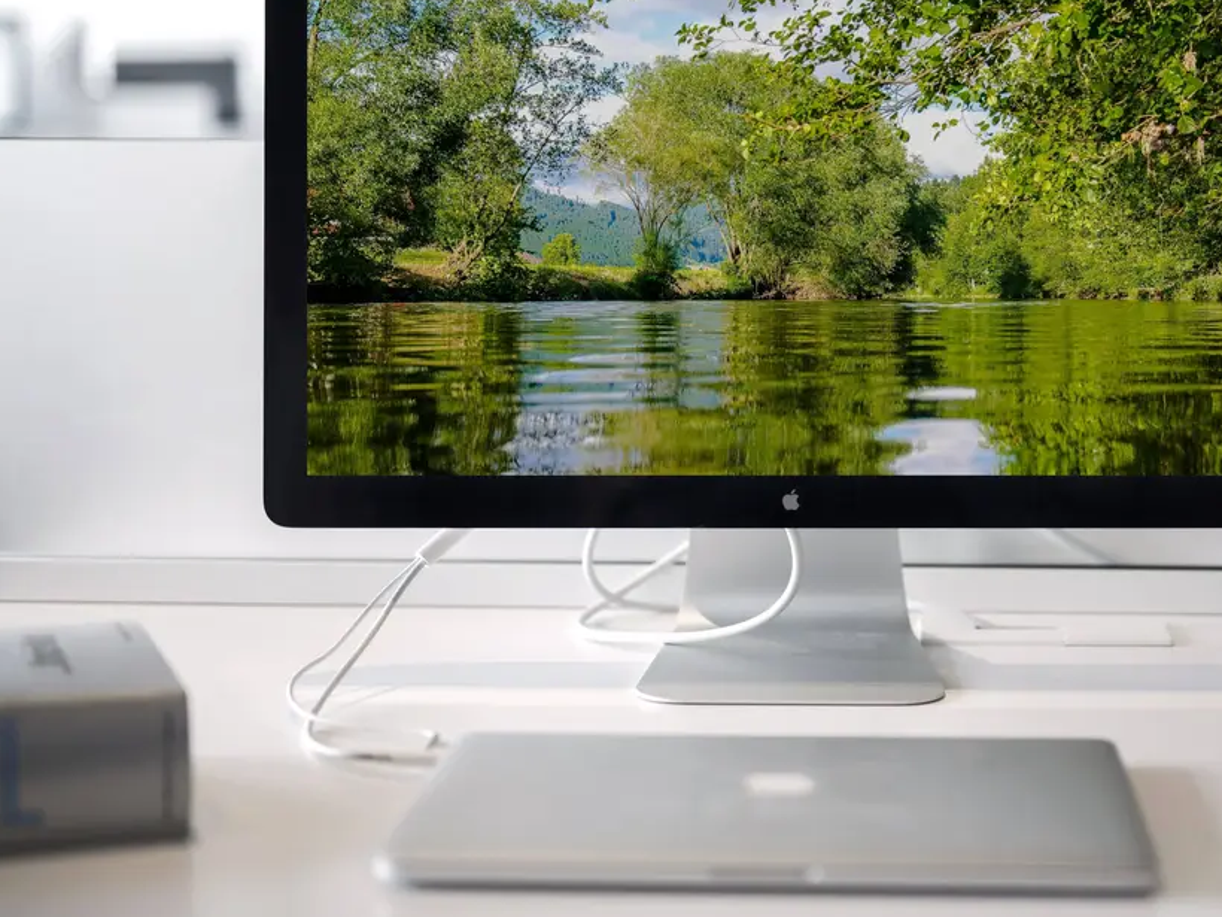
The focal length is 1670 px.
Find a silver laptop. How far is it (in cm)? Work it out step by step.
Pixel: (780, 813)
Endpoints: (410, 813), (1139, 819)
Apparent size = √((1139 - 410)² + (819 - 813)²) = 729 px
Actual size ≈ 34.7 cm
Depth = focal length · actual size / apparent size = 1670 · 34.7 / 729 = 79.5 cm
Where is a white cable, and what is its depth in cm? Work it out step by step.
Pixel: (356, 655)
Endpoints: (330, 756), (438, 531)
Apparent size = √((438 - 330)² + (756 - 531)²) = 250 px
Actual size ≈ 16.1 cm
Depth = focal length · actual size / apparent size = 1670 · 16.1 / 250 = 107.5 cm
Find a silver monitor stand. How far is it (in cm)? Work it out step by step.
Pixel: (808, 634)
Endpoints: (677, 624), (909, 624)
Apparent size = 909 - 677 = 232 px
Actual size ≈ 14.6 cm
Depth = focal length · actual size / apparent size = 1670 · 14.6 / 232 = 105.1 cm
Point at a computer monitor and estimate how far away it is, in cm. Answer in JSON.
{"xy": [795, 230], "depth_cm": 102.2}
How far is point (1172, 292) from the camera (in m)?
1.020
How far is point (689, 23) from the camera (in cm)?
101.5
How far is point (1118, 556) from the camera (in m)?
1.193
